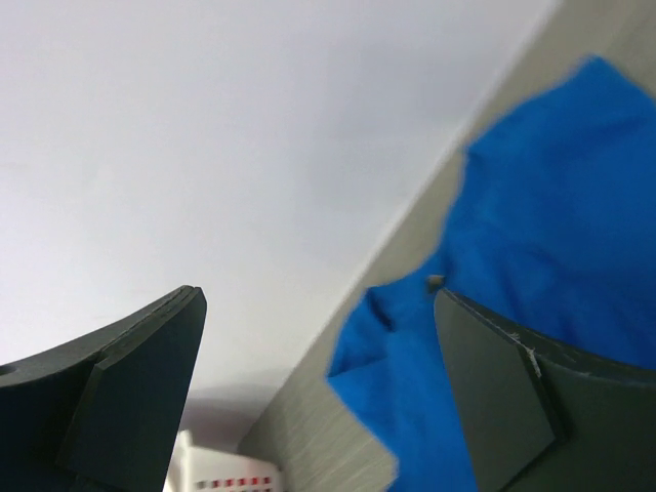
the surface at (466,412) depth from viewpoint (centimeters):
12.0
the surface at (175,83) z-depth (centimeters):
19.0
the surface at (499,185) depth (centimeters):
20.7
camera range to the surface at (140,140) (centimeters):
20.8
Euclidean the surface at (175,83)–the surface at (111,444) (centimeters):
16.2
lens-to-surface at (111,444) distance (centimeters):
8.5
